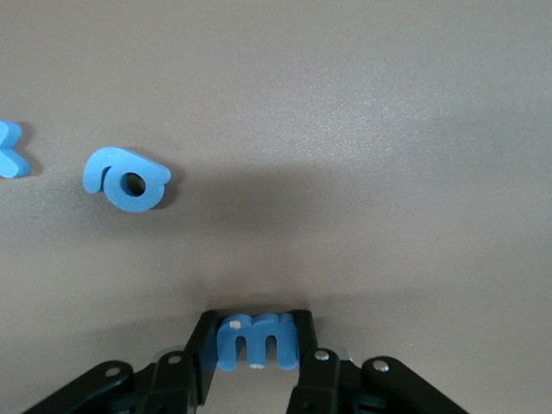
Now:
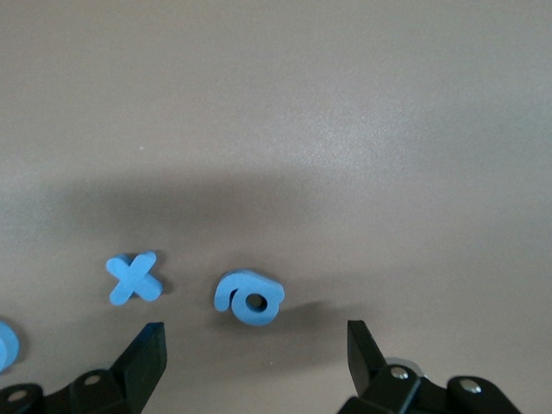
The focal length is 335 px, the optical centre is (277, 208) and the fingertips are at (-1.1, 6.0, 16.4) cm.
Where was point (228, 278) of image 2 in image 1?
[100, 153]
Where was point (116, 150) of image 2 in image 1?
out of view
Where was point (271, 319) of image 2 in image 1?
[151, 205]
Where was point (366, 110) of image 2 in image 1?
out of view
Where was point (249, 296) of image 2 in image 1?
[123, 176]
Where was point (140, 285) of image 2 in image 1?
out of view
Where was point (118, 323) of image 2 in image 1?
out of view
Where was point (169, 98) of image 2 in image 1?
out of view
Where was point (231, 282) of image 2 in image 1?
[103, 158]
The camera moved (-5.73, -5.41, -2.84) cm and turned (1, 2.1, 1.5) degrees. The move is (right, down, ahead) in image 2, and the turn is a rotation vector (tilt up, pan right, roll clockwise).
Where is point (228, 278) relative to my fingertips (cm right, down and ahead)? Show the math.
Same point in image 1: (100, 153)
Lens distortion: small
With the camera's turn undone = (100, 153) rotated by (-1, -2.1, -1.5) degrees = (83, 163)
Parallax in x = 83 − 228 = -145 px
Pixels from centre = 83 − 277 = -194 px
Depth = (focal length × move right − pixels from centre × move ahead) / parallax = (335 × (-5.73) − (-194) × (-2.84)) / (-145) = (-1919.55 − 550.96) / (-145) = -2470.51 / (-145) = 17.0 cm
Right of the camera = (x − centre x) × depth / focal length = (228 − 277) × 17.0 / 335 = -2.5 cm
Down from the camera = (y − centre y) × depth / focal length = (278 − 208) × 17.0 / 335 = 3.6 cm
From the fingertips = (right, down, depth) − fingertips = (-2.5, 3.6, 17.0) − (-1.1, 6.0, 16.4) = (-1.4, -2.4, 0.6) cm
Between the fingers? no
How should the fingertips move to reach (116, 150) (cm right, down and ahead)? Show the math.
Same point in image 1: out of view, so can't triangulate
Estimated depth ≈ 16.6 cm
Right of the camera = (x − centre x) × depth / focal length = (116 − 277) × 16.6 / 335 = -8.0 cm
Down from the camera = (y − centre y) × depth / focal length = (150 − 208) × 16.6 / 335 = -2.9 cm
From the fingertips = (right, down, depth) − fingertips = (-8.0, -2.9, 16.6) − (-1.1, 6.0, 16.4) = (-6.9, -8.9, 0.2) cm
Between the fingers? no
